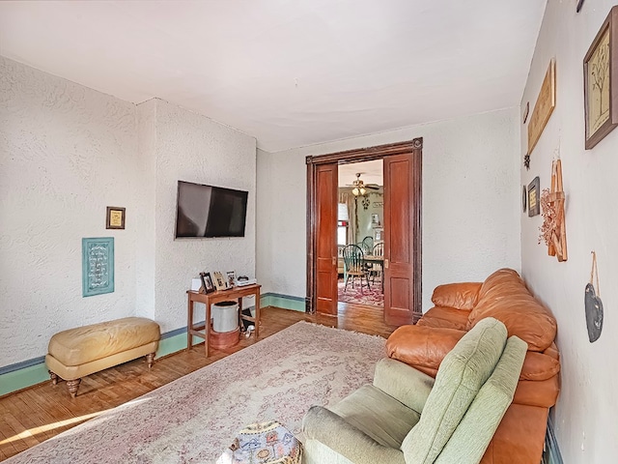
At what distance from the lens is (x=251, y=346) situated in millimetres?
3535

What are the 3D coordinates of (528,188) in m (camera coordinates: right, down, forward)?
(2.01, -0.40, 2.76)

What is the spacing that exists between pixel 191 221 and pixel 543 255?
11.2 ft

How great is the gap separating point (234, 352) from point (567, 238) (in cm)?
316

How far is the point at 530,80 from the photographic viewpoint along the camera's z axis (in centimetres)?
267

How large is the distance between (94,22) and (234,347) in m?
3.21

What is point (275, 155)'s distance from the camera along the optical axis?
5.52 metres

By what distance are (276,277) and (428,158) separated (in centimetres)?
320

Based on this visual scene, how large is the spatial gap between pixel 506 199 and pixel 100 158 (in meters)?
4.54

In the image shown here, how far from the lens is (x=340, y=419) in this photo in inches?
53.2

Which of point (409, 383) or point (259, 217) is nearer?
point (409, 383)

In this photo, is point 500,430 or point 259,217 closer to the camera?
point 500,430

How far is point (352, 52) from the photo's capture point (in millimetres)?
2398

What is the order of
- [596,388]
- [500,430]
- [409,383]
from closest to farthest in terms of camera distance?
[596,388], [500,430], [409,383]

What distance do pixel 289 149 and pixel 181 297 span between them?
10.1 ft

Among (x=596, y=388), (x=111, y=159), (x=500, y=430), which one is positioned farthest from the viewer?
(x=111, y=159)

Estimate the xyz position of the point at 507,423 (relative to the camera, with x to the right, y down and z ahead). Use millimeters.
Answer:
(871, 841, 1328)

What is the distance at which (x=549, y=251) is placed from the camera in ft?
5.85

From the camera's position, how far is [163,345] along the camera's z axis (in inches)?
133

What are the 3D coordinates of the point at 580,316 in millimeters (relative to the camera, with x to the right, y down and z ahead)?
(1134, 352, 1262)

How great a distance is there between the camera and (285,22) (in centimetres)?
205

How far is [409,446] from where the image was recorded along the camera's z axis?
1.08 metres

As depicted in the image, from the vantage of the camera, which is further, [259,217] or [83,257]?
[259,217]
